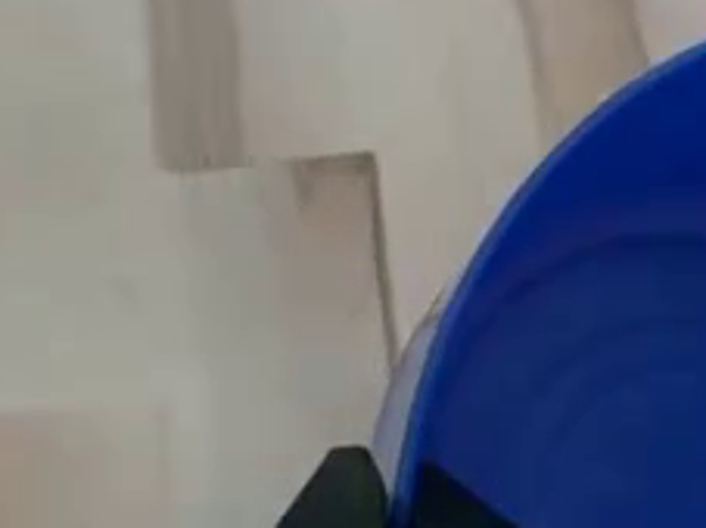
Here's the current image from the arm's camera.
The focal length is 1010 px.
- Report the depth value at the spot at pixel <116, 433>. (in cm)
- About 18.2 centimeters
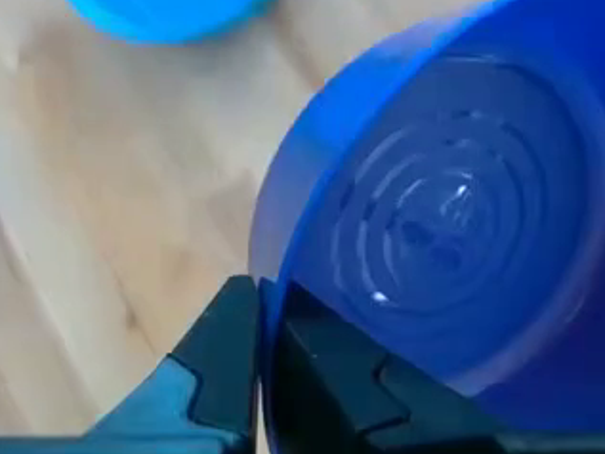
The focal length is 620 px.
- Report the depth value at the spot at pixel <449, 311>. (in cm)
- About 15.2 centimeters
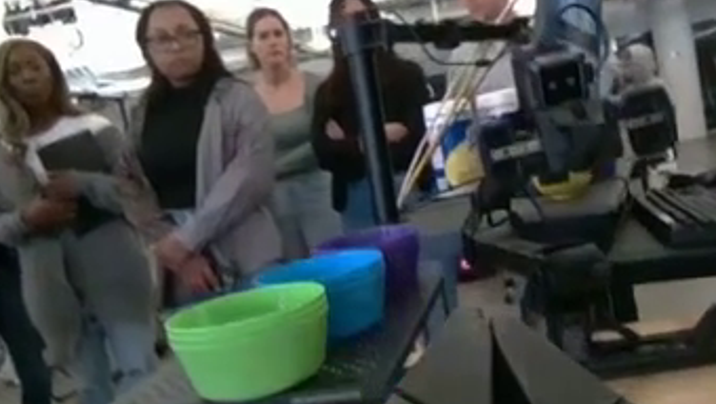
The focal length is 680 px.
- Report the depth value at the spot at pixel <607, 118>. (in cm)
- About 62.5 centimeters
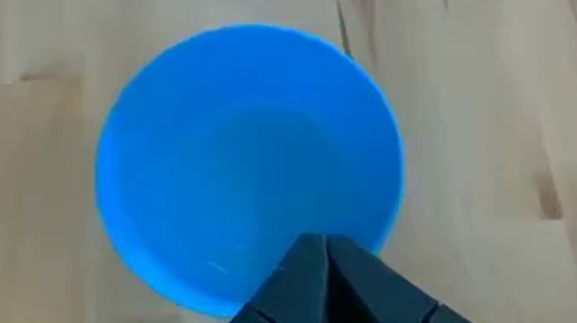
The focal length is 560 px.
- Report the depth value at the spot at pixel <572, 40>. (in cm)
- About 28.1 centimeters
